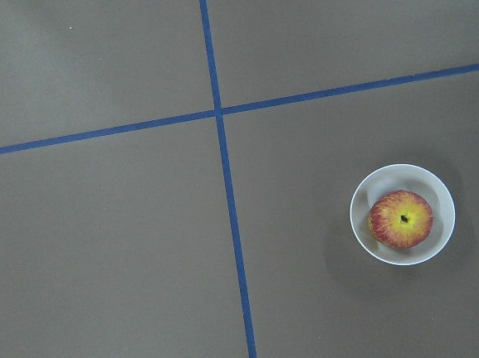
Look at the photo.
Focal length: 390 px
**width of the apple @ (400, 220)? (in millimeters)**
70 millimeters

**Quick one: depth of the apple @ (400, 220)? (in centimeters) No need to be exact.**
44 centimeters

